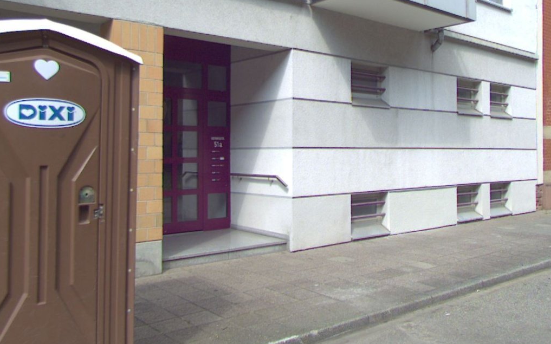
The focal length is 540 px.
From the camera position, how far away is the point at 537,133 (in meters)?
12.3

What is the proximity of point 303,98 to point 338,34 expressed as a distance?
4.08 feet

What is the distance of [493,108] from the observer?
11369mm

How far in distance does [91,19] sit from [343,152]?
4027 millimetres

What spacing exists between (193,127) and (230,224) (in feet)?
5.35

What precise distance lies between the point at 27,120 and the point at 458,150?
8687 mm

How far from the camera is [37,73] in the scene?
3153 mm

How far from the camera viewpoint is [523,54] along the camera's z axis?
11869 mm

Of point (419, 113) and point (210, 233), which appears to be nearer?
point (210, 233)

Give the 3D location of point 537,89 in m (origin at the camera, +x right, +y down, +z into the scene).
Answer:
(6.17, -1.87, 12.29)

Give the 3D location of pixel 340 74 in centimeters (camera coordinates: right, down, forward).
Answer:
(102, -145, 822)

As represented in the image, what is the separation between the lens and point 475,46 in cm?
1056

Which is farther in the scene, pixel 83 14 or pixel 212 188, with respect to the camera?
pixel 212 188

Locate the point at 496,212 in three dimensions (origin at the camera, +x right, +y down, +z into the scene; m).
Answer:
(4.69, 0.83, 11.26)

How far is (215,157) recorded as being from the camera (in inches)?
343

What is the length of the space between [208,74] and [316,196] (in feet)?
9.98

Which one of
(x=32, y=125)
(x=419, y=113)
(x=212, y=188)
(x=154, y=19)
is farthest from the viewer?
(x=419, y=113)

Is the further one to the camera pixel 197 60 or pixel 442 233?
pixel 442 233

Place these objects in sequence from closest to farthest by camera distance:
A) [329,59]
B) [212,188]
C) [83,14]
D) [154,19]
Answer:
[83,14] < [154,19] < [329,59] < [212,188]

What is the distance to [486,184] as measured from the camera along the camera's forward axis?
1094 cm

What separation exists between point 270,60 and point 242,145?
1.42 metres

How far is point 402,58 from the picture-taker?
9.11 meters

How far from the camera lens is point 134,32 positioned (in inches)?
241
